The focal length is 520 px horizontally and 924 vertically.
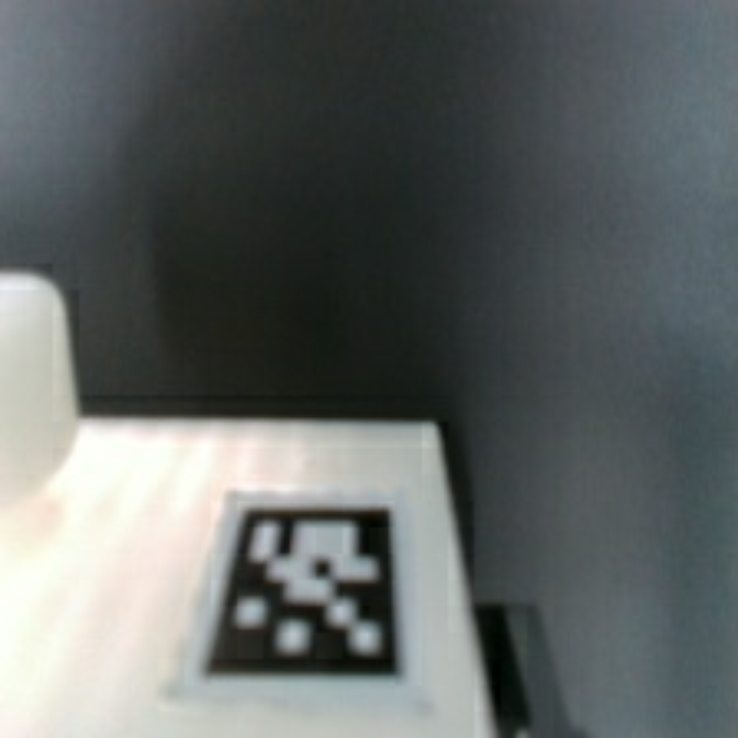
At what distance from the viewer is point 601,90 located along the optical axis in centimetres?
7.7

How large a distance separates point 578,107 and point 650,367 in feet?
0.089

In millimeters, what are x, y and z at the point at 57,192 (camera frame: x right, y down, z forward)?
(-48, -15, 79)

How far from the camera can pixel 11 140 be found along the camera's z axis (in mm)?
78

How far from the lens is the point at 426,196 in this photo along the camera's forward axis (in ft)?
0.260

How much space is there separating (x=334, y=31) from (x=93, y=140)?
37 millimetres

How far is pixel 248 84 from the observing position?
7.6 centimetres

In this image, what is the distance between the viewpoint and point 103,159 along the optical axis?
0.257 ft

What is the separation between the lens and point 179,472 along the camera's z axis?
73 millimetres

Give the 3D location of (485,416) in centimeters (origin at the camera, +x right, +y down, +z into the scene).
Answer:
(1.8, 0.5, 8.6)

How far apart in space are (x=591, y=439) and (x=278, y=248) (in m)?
0.054

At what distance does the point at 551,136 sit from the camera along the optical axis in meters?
0.078

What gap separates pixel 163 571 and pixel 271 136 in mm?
38

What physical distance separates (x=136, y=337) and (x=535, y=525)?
68 mm

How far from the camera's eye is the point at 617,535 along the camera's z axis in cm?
9.0

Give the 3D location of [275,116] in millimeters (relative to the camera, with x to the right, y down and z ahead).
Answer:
(-15, -21, 77)

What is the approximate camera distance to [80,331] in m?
0.083

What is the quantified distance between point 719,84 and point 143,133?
8.5cm
